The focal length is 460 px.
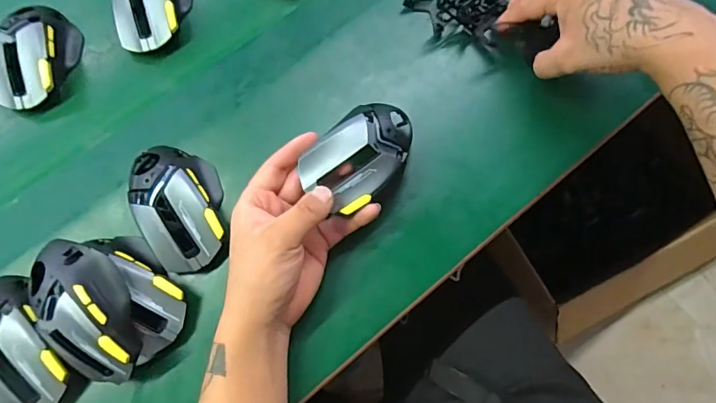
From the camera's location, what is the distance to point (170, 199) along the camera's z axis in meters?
0.377

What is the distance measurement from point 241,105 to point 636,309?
40.16 inches

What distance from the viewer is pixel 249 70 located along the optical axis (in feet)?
1.457

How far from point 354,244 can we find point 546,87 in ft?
0.794

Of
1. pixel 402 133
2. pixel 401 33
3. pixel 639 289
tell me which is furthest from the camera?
pixel 639 289

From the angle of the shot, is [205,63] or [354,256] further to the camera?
[205,63]

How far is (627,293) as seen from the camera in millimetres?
987

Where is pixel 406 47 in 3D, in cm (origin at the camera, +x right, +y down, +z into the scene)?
(4.8, -15.2, 45.4)

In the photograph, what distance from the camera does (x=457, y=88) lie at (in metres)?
0.444

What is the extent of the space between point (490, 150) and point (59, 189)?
39.7 cm

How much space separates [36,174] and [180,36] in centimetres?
18.6

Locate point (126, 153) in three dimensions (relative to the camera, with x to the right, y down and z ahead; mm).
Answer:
(-213, -44, 423)

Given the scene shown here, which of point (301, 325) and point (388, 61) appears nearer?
point (301, 325)

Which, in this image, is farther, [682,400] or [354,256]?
[682,400]

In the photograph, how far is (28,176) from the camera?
420mm

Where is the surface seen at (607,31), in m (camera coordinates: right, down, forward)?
(0.190, -0.130, 0.351)

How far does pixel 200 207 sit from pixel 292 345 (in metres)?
0.136

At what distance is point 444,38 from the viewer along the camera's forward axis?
45.5 centimetres

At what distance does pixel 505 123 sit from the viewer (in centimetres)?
44.0

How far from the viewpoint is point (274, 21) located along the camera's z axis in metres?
0.466

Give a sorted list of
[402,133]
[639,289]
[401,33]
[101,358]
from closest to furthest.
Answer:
[101,358] < [402,133] < [401,33] < [639,289]

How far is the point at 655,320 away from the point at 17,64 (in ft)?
4.048

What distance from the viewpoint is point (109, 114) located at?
444 mm
